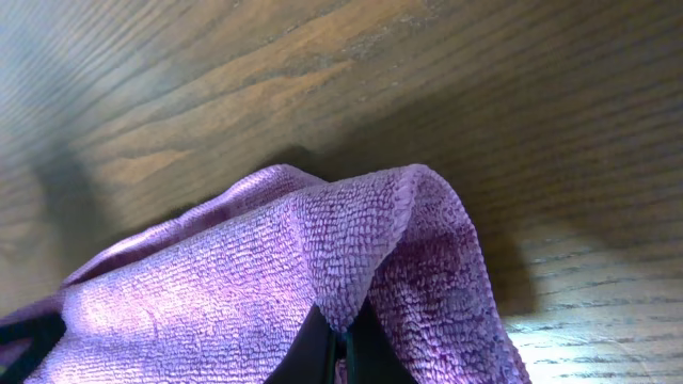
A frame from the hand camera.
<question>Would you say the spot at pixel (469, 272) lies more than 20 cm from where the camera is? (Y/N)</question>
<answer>N.</answer>
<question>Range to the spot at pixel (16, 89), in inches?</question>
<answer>11.3 in.</answer>
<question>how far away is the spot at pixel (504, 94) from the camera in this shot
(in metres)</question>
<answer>0.109 m.</answer>
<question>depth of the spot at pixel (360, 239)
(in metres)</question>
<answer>0.083 m.</answer>
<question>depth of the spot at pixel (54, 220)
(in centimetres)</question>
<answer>27.7 cm.</answer>
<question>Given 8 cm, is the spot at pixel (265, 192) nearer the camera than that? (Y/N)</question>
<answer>N.</answer>
